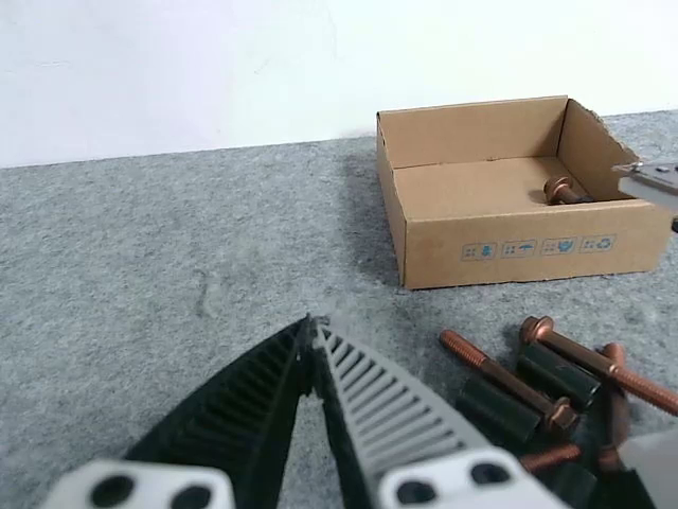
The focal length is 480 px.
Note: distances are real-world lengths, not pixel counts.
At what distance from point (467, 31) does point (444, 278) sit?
0.240 m

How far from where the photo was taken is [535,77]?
428 millimetres

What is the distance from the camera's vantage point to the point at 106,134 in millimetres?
450

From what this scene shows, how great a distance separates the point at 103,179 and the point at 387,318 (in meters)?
0.303

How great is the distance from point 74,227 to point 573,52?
439 millimetres

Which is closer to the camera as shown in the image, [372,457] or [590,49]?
[372,457]

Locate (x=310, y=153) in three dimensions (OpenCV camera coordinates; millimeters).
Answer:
(-25, -94, 440)

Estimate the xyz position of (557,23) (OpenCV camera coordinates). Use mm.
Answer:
(183, -193, 400)

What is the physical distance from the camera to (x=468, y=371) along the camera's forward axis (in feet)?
0.792

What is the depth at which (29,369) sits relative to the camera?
0.873 ft

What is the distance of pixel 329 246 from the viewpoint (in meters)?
0.330

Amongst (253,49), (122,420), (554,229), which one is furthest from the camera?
(253,49)

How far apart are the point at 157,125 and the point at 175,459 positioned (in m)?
0.420

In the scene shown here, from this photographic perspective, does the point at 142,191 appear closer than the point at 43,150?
Yes

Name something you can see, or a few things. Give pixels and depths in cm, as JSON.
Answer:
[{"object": "box", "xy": [498, 249], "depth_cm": 26.5}, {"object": "bolt", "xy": [498, 373], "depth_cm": 22.9}, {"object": "dark sleeve", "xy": [495, 411], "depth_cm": 20.9}]

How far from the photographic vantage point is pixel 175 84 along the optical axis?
1.387ft

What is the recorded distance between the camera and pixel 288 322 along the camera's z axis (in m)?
0.277

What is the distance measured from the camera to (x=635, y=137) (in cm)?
41.0
